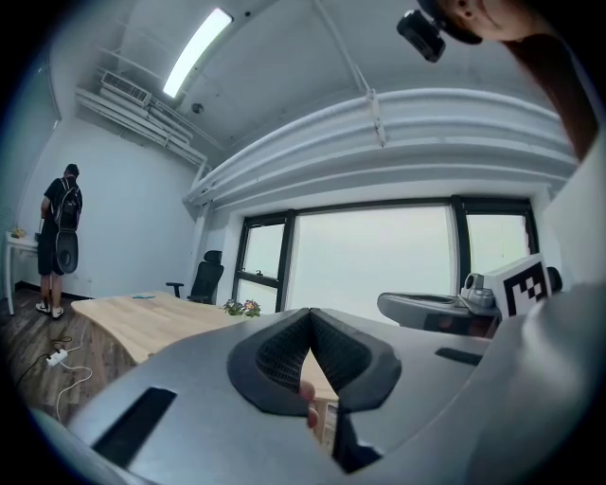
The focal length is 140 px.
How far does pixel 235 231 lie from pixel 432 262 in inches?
91.73

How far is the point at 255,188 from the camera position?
1.70 meters

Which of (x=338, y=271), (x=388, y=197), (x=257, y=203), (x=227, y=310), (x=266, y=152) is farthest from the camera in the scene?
(x=257, y=203)

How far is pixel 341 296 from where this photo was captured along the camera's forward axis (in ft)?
4.22

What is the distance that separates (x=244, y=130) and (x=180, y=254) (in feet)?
7.88

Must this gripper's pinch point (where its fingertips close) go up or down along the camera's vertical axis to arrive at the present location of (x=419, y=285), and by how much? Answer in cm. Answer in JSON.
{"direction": "down", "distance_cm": 31.4}

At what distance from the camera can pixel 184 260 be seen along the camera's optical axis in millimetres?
2093

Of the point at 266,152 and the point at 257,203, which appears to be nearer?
the point at 266,152

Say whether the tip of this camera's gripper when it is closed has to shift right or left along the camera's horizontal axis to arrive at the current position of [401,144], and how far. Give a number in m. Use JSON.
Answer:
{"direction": "right", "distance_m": 0.657}

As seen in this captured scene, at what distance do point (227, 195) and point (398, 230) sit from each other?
7.350 feet

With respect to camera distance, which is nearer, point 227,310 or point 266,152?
point 227,310

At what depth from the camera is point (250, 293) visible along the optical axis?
5.968 feet

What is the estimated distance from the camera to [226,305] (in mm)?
678

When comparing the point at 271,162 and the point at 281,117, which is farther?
the point at 281,117

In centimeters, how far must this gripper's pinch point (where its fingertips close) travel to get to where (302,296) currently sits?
147.6

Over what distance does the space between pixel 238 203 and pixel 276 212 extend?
593 millimetres

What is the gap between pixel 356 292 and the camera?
48.29 inches

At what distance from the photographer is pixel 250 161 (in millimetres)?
1248

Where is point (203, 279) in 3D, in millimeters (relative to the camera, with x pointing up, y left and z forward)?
(-505, 1335, 1593)

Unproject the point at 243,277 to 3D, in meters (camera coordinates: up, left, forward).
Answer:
(-0.508, 0.876, 1.893)

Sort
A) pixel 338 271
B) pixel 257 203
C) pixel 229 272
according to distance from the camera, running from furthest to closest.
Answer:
pixel 229 272, pixel 257 203, pixel 338 271

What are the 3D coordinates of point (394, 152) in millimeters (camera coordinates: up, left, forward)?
(669, -668, 883)

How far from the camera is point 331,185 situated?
1.18 meters

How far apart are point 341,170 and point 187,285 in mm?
2686

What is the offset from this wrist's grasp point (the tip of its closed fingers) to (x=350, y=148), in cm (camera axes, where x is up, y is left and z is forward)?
(72.1, -31.3, 78.9)

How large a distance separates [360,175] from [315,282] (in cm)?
108.9

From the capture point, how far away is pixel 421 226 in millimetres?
1040
